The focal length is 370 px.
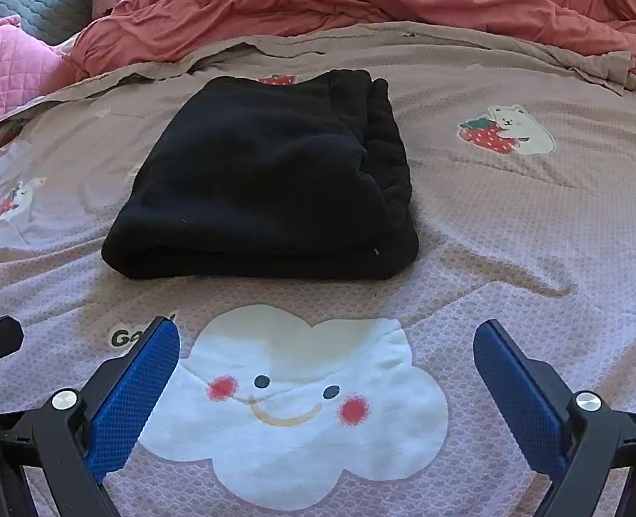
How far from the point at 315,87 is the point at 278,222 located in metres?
0.176

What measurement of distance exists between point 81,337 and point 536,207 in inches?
12.60

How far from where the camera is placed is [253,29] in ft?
1.894

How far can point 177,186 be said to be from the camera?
0.745ft

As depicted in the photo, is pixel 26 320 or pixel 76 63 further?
pixel 76 63

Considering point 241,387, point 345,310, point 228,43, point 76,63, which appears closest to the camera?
point 241,387

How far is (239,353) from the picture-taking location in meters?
0.182

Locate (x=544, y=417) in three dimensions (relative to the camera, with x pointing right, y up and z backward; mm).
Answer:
(50, -37, -66)

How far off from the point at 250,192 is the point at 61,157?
1.278 feet

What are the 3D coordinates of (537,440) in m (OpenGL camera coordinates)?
(0.050, -0.044, -0.067)

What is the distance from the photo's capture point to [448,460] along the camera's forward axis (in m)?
0.126

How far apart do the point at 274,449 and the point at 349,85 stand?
28.6cm

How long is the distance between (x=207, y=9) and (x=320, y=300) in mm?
633

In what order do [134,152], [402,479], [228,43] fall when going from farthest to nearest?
1. [228,43]
2. [134,152]
3. [402,479]

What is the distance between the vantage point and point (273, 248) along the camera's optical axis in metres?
0.204

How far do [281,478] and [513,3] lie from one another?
67.3cm

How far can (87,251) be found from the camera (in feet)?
0.843

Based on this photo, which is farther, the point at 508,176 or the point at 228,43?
the point at 228,43

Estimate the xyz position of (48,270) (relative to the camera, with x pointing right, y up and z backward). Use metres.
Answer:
(-0.223, -0.016, -0.244)

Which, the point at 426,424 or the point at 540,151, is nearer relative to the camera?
the point at 426,424

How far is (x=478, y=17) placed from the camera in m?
0.452

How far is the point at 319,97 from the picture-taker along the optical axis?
302mm

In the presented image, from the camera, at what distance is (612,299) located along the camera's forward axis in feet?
0.527
